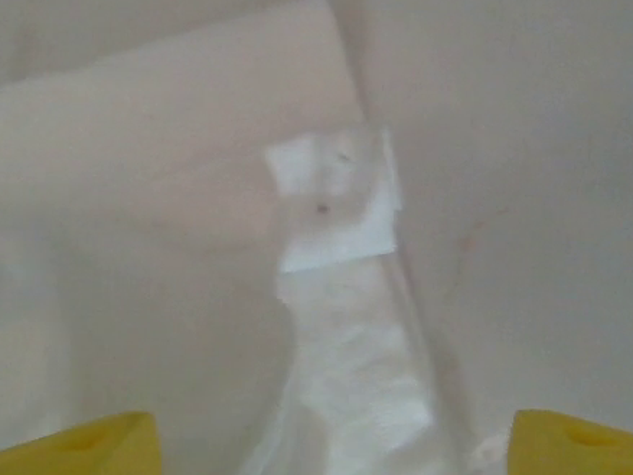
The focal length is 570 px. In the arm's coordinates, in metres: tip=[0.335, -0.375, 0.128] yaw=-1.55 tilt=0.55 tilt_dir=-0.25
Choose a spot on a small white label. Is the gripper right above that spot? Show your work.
Small white label: at (333, 201)
Going straight down, the gripper lands at: (285, 356)
Gap right in the picture ≈ 0.016 m
Gap up in the picture ≈ 0.053 m
Picture right, in the arm's axes = (cos(yaw), sin(yaw)) = (cos(-1.55), sin(-1.55)) = (0.021, -1.000)
Picture up, in the arm's axes = (-sin(yaw), cos(yaw)) = (1.000, 0.021)
Move = gap right * picture right + gap up * picture up = 0.016 * (0.021, -1.000) + 0.053 * (1.000, 0.021) = (0.053, -0.015) m
New position = tip + move = (0.335, -0.375) + (0.053, -0.015) = (0.388, -0.390) m
Length of the move = sqrt(0.053^2 + (-0.015)^2) = 0.055 m
Lined up (within 0.02 m)? 0.055 >= 0.02, so no
